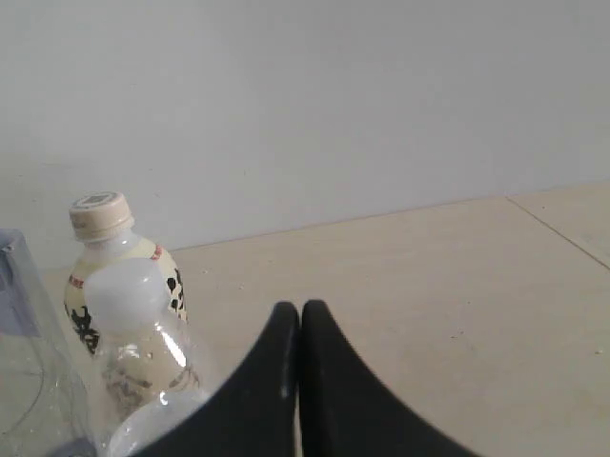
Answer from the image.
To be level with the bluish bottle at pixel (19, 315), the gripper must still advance 13 cm.
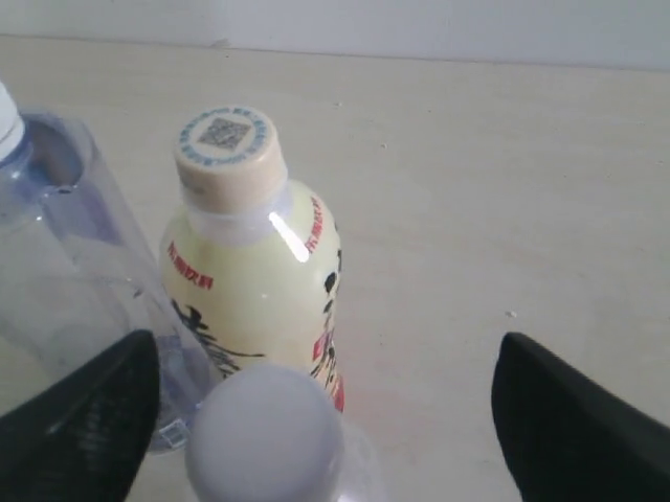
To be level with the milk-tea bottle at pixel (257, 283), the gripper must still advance 4 cm.
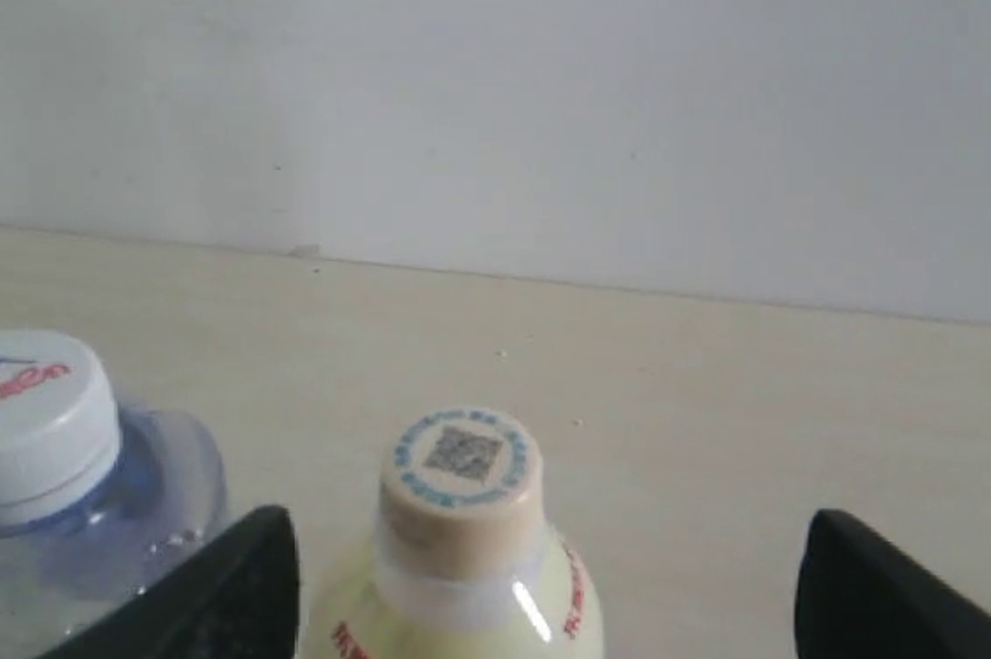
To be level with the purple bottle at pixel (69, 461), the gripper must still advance 3 cm.
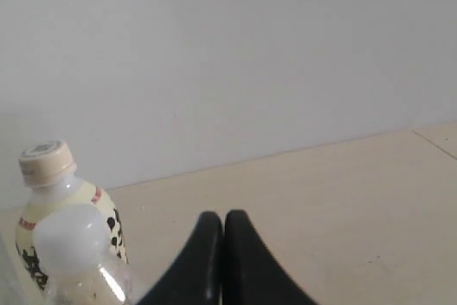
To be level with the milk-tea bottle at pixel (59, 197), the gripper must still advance 13 cm.
